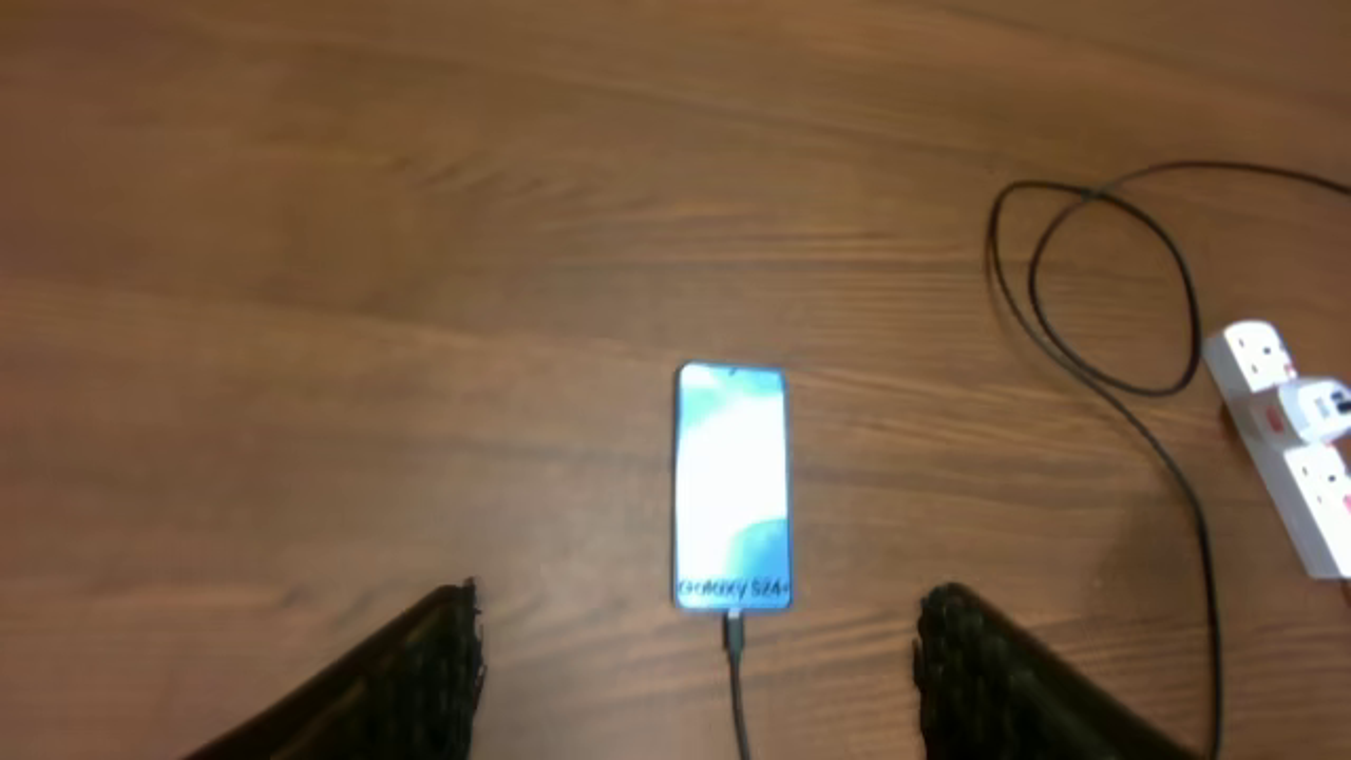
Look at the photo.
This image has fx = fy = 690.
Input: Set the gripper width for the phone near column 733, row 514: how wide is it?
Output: Probably around 8 centimeters.
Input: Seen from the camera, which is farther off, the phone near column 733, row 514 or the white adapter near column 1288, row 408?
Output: The more distant is the white adapter.
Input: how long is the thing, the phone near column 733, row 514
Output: Around 16 centimeters, longest side.
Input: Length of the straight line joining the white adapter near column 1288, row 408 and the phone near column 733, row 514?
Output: Close to 44 centimeters.
